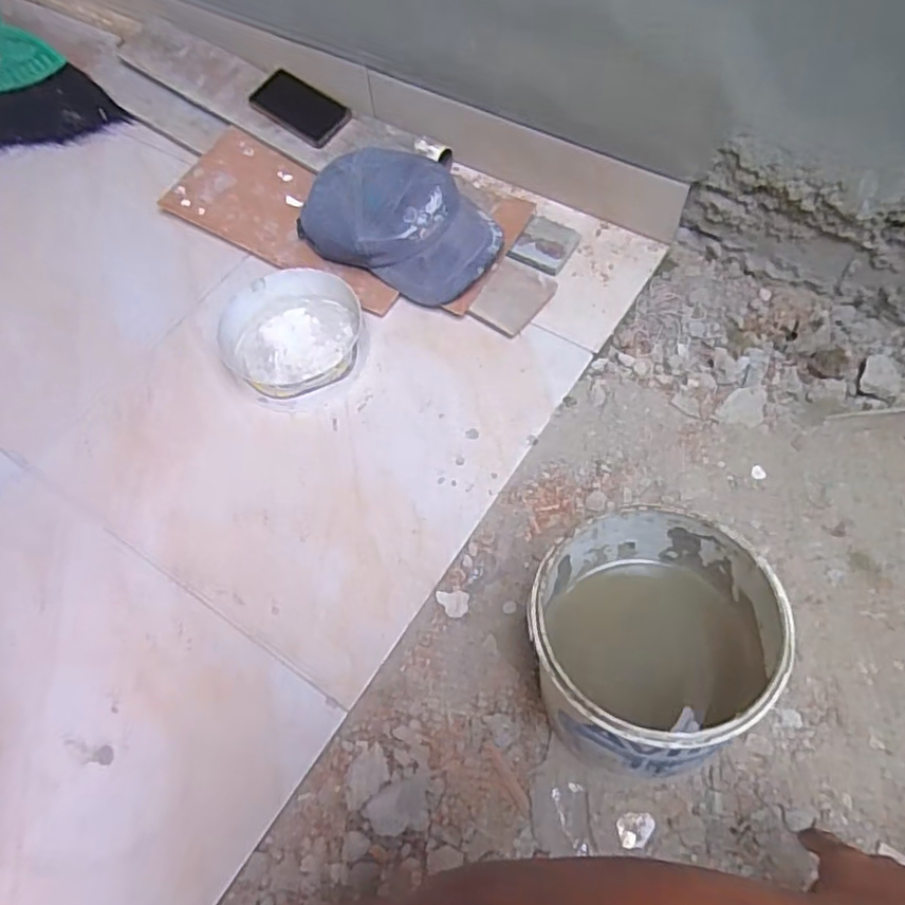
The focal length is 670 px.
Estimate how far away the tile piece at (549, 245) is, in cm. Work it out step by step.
Opposite edges: (521, 233), (570, 257)
Actual size across the view: about 7.2 cm
Size in pixels = sqrt((570 - 521)^2 + (257 - 233)^2) = 55 px
Depth = focal length * actual size / size in pixels = 670 * 7.2 / 55 = 87.7 cm
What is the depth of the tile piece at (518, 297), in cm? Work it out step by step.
Opposite edges: (532, 268), (494, 329)
Actual size across the view: about 9.1 cm
Size in pixels = sqrt((532 - 494)^2 + (329 - 268)^2) = 72 px
Depth = focal length * actual size / size in pixels = 670 * 9.1 / 72 = 84.7 cm
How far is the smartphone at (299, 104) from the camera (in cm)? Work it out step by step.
Opposite edges: (262, 83), (338, 132)
Actual size across the view: about 13.1 cm
Size in pixels = sqrt((338 - 262)^2 + (132 - 83)^2) = 90 px
Depth = focal length * actual size / size in pixels = 670 * 13.1 / 90 = 97.5 cm
